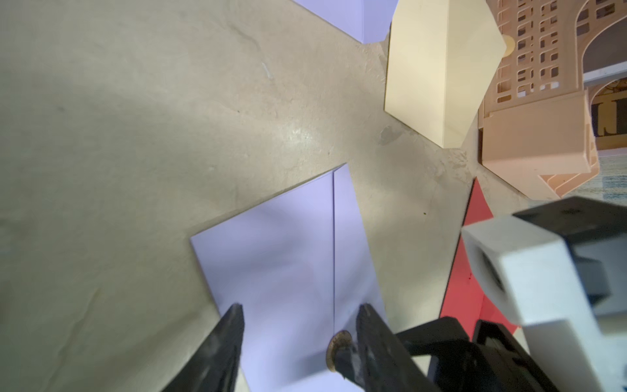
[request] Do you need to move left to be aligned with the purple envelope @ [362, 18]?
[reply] no
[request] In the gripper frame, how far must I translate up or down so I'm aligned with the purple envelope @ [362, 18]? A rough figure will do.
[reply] Move 0.12 meters up.
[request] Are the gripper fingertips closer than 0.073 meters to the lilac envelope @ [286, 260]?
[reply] yes
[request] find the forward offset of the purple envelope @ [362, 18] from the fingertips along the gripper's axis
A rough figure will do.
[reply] The purple envelope @ [362, 18] is 0.15 meters ahead.
